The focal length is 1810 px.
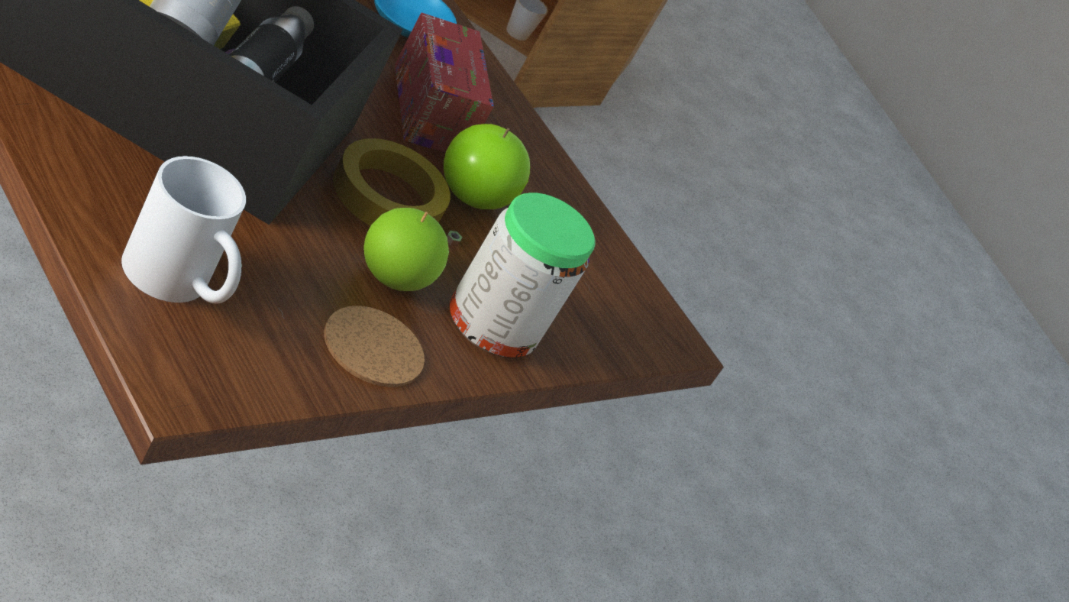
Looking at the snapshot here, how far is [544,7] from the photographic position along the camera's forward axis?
147.13 inches

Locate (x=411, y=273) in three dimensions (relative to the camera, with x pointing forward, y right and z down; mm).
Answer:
(1539, -104, -23)

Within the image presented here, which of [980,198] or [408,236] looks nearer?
[408,236]

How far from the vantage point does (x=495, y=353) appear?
1564 mm

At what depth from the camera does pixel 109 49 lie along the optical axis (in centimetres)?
151.8

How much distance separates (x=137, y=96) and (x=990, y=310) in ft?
8.714

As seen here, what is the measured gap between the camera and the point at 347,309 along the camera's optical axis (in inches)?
59.91

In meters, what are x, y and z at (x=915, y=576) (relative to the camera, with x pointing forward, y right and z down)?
(3.057, 0.645, 0.466)

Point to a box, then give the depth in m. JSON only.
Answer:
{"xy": [441, 82], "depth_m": 1.720}

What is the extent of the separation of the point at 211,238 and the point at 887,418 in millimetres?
2179

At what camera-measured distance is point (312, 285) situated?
1.531m

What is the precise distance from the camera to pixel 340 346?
1.484 meters

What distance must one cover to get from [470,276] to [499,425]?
131.8cm

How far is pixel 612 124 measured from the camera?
3689mm

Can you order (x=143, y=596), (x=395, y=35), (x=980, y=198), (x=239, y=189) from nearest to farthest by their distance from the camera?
1. (x=239, y=189)
2. (x=395, y=35)
3. (x=143, y=596)
4. (x=980, y=198)

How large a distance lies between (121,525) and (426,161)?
91.0cm

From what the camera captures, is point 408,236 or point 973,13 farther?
point 973,13

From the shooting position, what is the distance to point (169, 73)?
1.513 m

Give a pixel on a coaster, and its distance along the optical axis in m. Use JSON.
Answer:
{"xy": [374, 346], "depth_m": 1.503}
